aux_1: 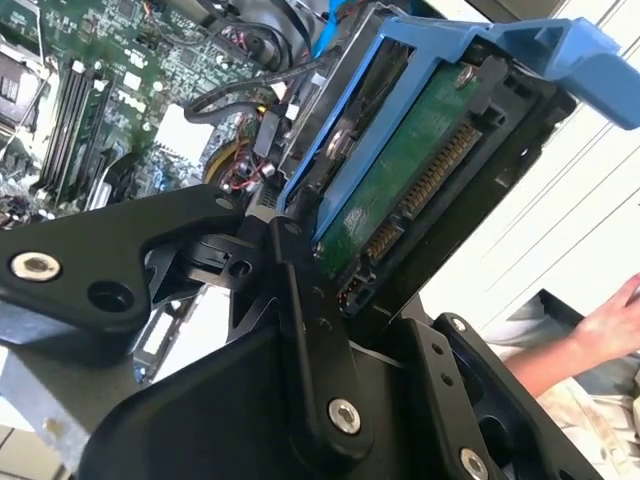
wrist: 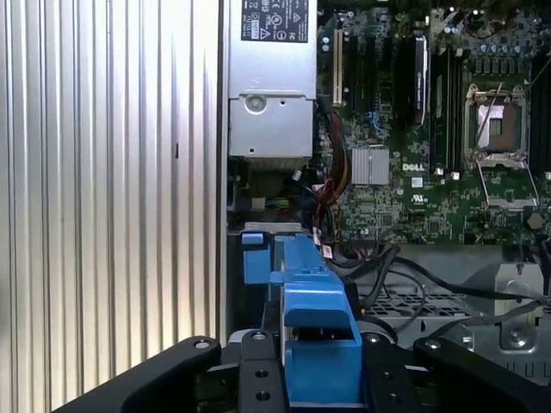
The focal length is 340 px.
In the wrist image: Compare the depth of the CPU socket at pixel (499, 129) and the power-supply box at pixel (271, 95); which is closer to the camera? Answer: The power-supply box.
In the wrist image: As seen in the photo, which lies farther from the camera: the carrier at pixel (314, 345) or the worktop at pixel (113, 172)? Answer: The worktop.
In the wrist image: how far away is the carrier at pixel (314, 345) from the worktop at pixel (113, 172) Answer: 384 millimetres.
